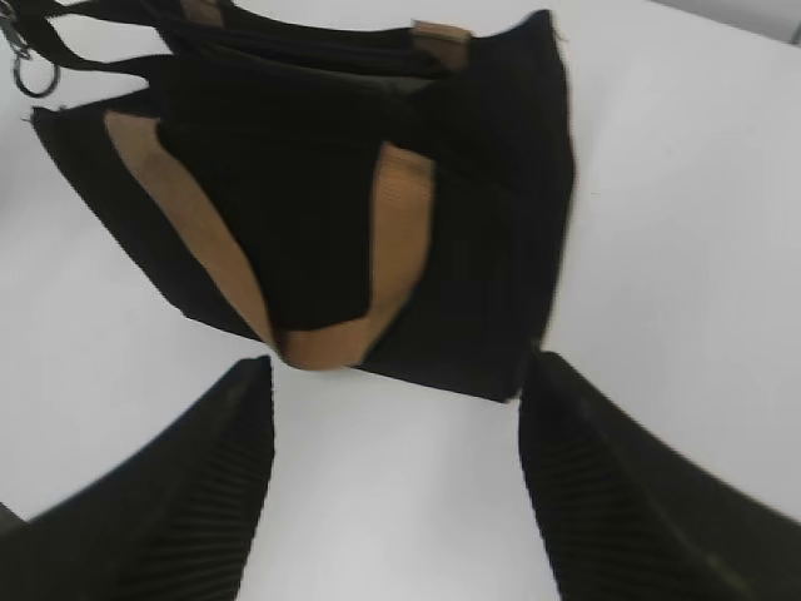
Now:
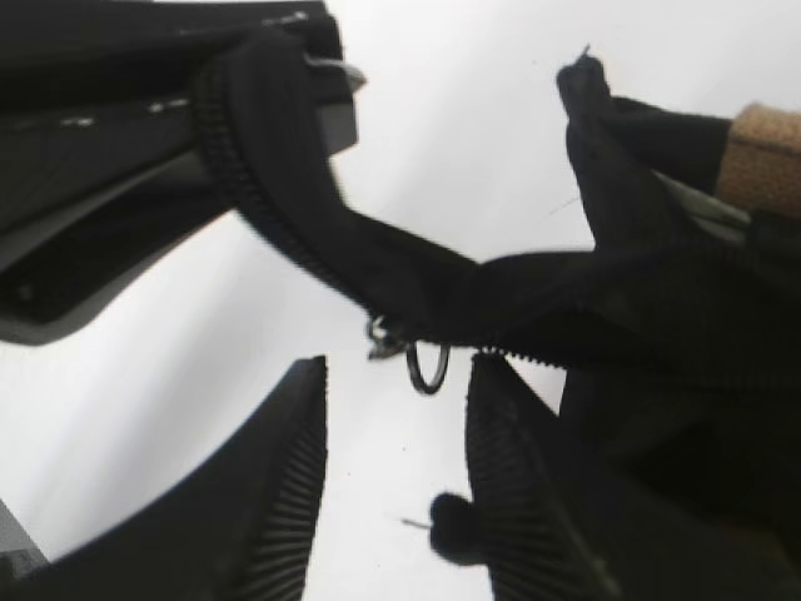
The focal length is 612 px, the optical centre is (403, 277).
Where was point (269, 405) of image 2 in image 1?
on the gripper
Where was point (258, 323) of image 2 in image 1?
out of view
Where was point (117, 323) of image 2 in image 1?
out of view
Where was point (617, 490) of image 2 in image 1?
on the gripper
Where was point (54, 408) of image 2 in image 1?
out of view
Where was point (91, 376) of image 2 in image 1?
out of view
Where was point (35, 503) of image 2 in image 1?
out of view
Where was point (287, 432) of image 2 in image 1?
on the gripper
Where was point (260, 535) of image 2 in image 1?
on the gripper
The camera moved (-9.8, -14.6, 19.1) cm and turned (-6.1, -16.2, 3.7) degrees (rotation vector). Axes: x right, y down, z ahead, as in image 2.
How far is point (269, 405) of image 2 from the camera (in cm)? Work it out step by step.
Match in image 1: it moves with the camera, so can't triangulate
Estimated depth ≈ 9.6 cm
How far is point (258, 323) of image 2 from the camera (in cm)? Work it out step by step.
Match in image 1: out of view, so can't triangulate
Estimated depth ≈ 38.1 cm
